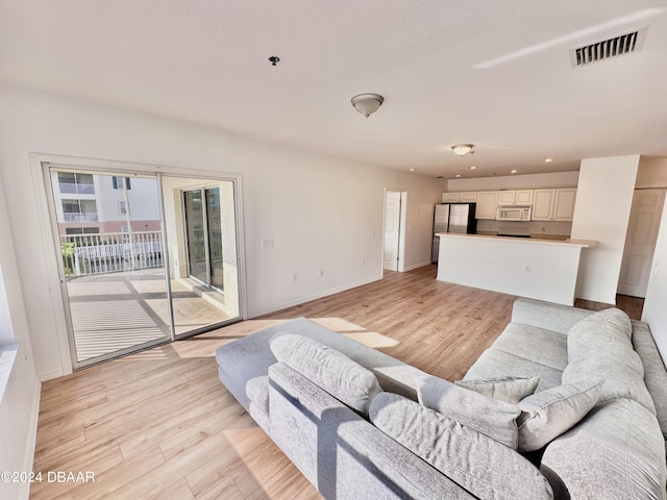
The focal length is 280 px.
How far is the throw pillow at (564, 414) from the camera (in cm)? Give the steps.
Edges: (517, 443), (602, 383)
Real size ≈ 41.4 cm
Size in the image = √((602 − 517)² + (443 − 383)²) = 104 px
Depth = focal length × real size / size in the image = 280 × 41.4 / 104 = 111.5 cm
